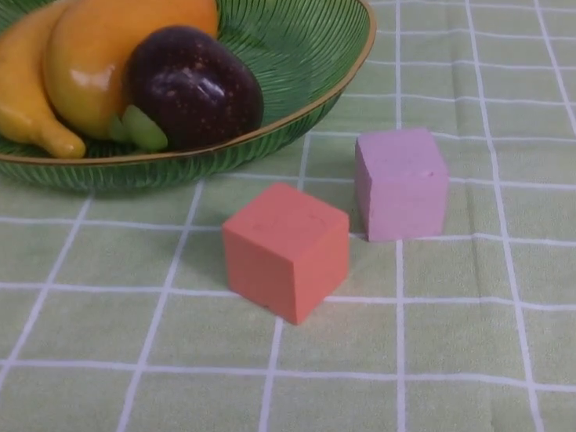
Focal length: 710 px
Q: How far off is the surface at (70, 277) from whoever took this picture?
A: Approximately 30.8 cm
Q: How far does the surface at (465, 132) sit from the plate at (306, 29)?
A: Approximately 12.5 cm
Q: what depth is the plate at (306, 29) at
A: Approximately 44.1 cm
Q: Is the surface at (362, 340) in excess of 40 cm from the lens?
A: Nope
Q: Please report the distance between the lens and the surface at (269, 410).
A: Approximately 25.2 cm
